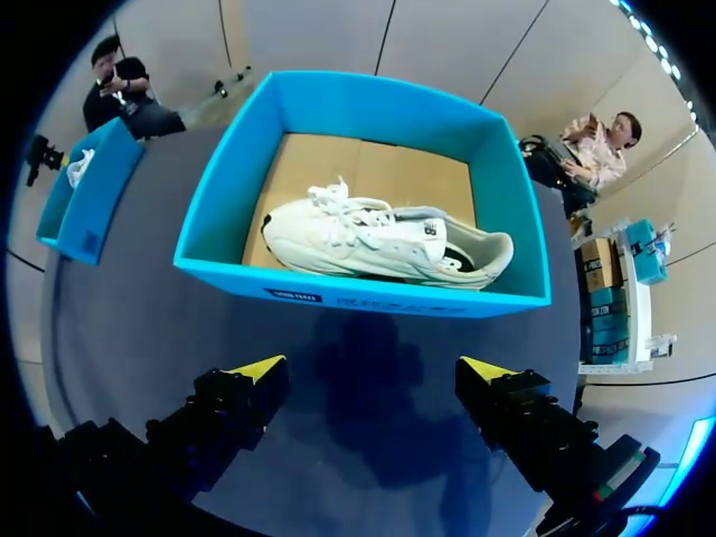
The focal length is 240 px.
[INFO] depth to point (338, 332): 29.6cm
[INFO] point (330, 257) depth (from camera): 24.3cm
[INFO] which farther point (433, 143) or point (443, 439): point (433, 143)
